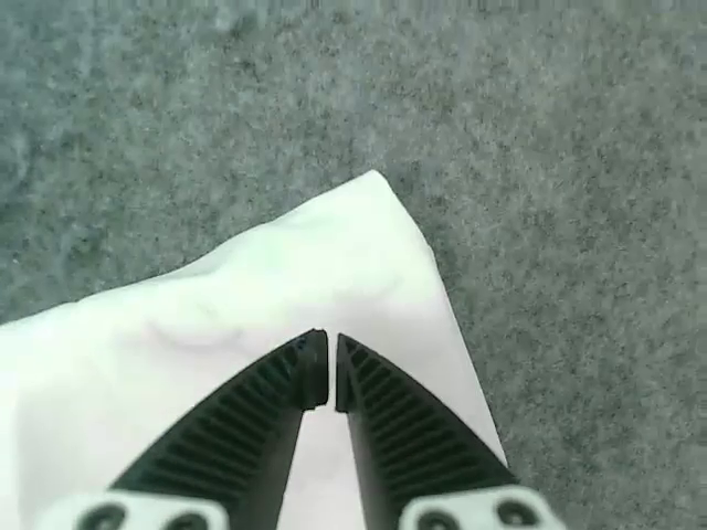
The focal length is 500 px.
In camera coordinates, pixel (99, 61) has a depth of 15.6cm.
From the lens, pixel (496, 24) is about 17.3cm away.
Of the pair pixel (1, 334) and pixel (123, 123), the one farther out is pixel (123, 123).
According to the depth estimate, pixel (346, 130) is 17.0cm from the camera.
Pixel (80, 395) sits 13.9cm from the camera.
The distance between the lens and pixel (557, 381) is 19.6cm.
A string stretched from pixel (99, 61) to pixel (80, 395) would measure 10.1cm.
